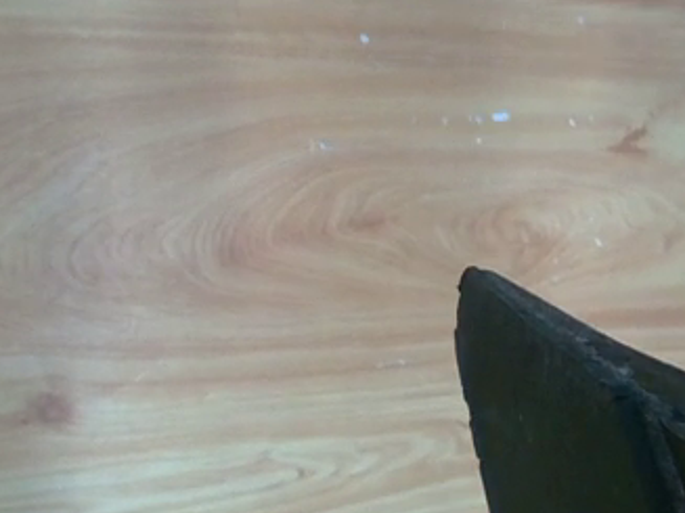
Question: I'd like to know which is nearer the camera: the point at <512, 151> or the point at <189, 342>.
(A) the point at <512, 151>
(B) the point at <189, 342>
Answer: B

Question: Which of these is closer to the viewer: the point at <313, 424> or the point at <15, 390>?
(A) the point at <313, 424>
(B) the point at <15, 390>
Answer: B

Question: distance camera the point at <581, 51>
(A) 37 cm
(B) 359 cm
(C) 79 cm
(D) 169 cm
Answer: A

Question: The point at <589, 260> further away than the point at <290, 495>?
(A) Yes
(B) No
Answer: A

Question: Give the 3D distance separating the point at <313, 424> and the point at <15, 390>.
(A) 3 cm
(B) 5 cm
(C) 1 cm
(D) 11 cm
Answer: D

